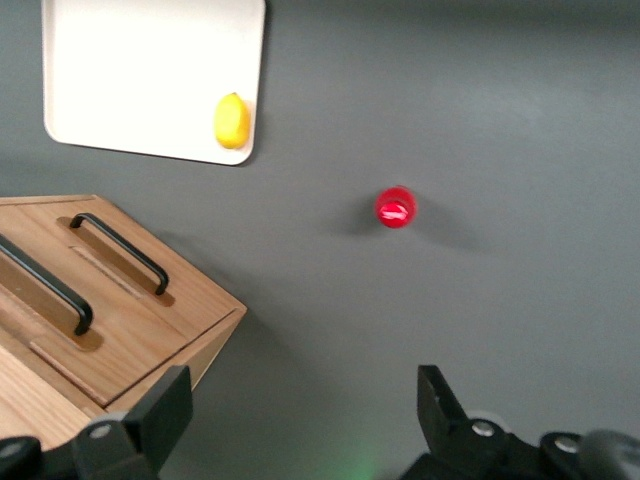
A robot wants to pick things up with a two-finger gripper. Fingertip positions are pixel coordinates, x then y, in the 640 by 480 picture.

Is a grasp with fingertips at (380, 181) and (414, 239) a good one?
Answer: Yes

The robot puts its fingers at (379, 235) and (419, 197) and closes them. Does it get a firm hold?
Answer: Yes

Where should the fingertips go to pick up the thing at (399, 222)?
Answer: [[368, 215], [422, 209]]

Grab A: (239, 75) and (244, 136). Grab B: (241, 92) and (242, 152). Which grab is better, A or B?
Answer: B

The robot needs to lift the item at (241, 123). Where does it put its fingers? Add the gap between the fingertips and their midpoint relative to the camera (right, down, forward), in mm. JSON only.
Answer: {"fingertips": [[209, 118], [261, 115]], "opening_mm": 85, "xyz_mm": [-139, -191, 596]}

